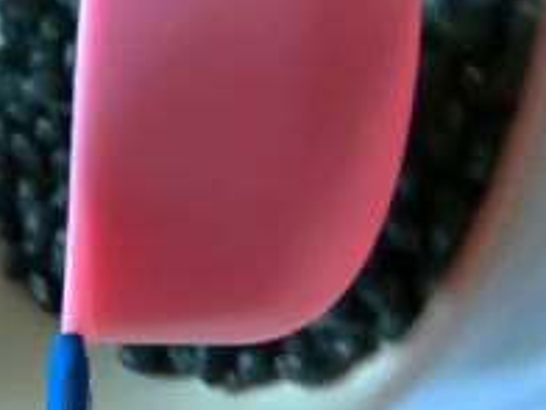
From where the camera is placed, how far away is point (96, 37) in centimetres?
9.2

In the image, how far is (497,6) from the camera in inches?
6.02

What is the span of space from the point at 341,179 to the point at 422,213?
0.060 m

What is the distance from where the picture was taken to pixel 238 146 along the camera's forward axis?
0.099 m

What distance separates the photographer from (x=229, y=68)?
0.318 feet

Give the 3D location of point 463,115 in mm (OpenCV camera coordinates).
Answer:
(30, -14, 157)

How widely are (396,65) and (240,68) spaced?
18mm

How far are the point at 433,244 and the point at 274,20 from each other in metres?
0.070

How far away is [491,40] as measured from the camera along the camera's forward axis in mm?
154

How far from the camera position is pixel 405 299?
0.530ft

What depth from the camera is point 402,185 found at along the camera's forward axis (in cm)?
16.2

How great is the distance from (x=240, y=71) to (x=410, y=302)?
0.075 metres

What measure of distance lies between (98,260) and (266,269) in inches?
0.75

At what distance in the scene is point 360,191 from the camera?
0.105 meters

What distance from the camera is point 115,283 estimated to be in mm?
99

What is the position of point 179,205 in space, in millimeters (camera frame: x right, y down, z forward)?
(-10, 0, 98)

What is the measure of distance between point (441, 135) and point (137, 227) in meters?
0.074

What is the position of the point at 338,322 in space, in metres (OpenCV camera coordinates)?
(0.011, 0.021, 0.166)
